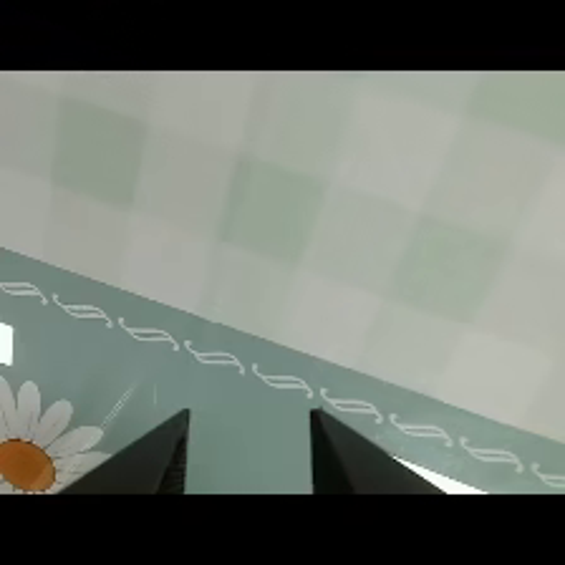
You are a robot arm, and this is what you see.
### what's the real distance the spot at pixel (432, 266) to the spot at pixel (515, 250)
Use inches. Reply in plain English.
Measured point to point, the spot at pixel (432, 266) and the spot at pixel (515, 250) are 1.3 inches apart.

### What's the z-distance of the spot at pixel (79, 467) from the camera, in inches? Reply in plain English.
Along the camera's viewing axis, the spot at pixel (79, 467) is 13.3 inches out.

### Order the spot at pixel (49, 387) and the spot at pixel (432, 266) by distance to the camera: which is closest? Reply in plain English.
For the spot at pixel (49, 387) versus the spot at pixel (432, 266), closer to the camera is the spot at pixel (432, 266).

